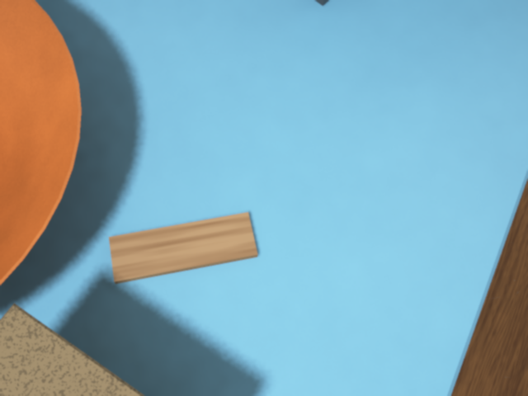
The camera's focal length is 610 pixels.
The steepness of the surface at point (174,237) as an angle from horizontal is 0°.
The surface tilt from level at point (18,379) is 0°.
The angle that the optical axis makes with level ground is 65°.
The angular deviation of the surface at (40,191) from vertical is 46°.
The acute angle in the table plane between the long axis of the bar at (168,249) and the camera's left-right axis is 12°.
